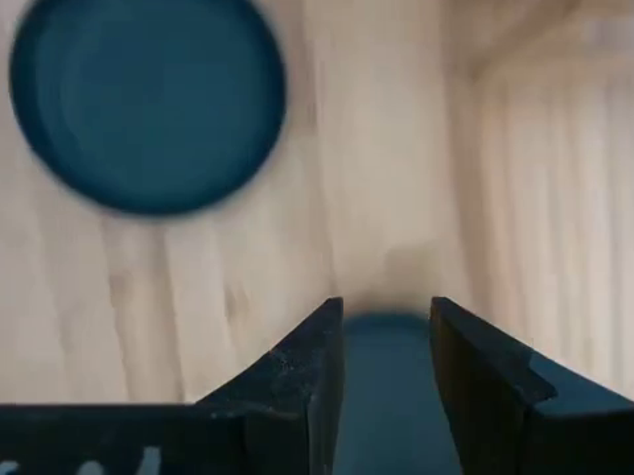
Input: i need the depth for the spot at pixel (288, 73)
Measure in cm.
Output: 35.6
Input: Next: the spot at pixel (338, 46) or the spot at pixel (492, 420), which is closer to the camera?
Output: spot at pixel (492, 420)
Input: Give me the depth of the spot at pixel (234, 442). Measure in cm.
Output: 3.6
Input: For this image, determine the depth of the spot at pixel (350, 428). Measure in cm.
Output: 37.4
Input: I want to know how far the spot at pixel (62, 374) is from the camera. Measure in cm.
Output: 37.1
